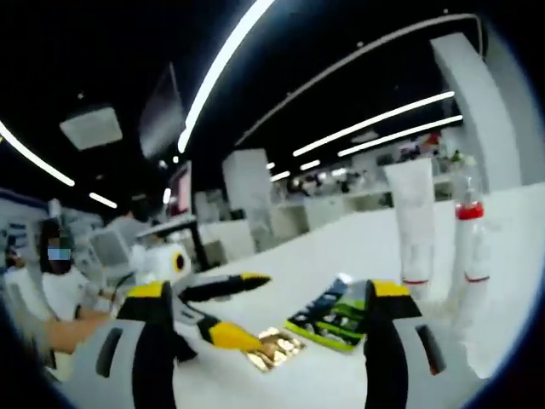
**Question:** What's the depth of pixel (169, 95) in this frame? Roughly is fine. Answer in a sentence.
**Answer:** The scene depth at pixel (169, 95) is 0.6 metres.

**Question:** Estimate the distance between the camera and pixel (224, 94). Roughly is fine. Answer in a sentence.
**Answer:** Pixel (224, 94) is at a depth of 2.6 metres.

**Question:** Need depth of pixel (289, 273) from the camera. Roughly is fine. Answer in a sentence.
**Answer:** The depth of pixel (289, 273) is 0.4 metres.

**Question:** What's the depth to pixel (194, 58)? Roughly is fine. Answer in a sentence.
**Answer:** Pixel (194, 58) is at a depth of 1.6 metres.

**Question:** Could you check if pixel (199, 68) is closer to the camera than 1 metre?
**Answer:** nope

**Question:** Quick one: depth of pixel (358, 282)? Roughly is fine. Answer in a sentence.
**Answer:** In this image, the depth of pixel (358, 282) is roughly 0.3 metres.

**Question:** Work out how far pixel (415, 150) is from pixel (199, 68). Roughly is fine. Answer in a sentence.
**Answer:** The Euclidean distance from pixel (415, 150) to pixel (199, 68) measures 4.6 metres.

